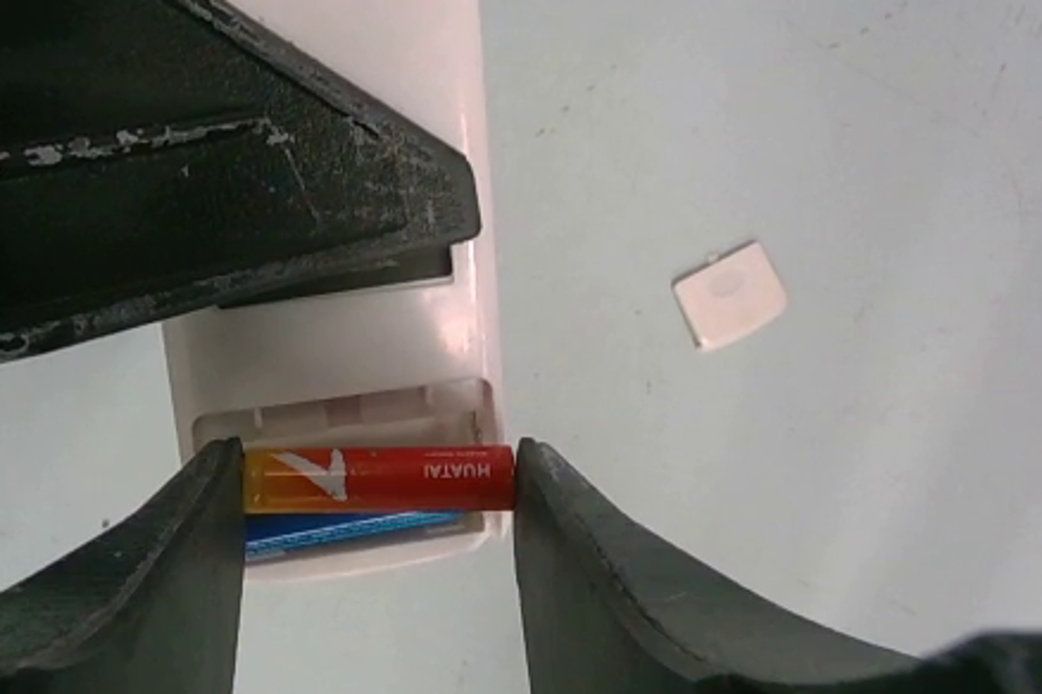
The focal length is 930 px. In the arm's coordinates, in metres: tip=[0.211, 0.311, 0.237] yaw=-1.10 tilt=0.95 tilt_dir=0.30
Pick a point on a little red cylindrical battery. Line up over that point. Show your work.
Little red cylindrical battery: at (300, 481)
Going straight down, the gripper lands at: (381, 462)
Error right in the image ≈ -0.014 m
Error up in the image ≈ -0.002 m
Image right, in the arm's axes = (cos(yaw), sin(yaw)) = (cos(-1.10), sin(-1.10)) = (0.454, -0.891)
Image up, in the arm's axes = (-sin(yaw), cos(yaw)) = (0.891, 0.454)
Move = error right × image right + error up × image up = -0.014 × (0.454, -0.891) + (-0.002) × (0.891, 0.454) = (-0.008, 0.012) m
New position = tip + move = (0.211, 0.311) + (-0.008, 0.012) = (0.203, 0.323) m
Distance to move = √((-0.008)² + 0.012²) = 0.014 m
Lined up before the move (within 0.02 m)? 0.014 < 0.02, so yes
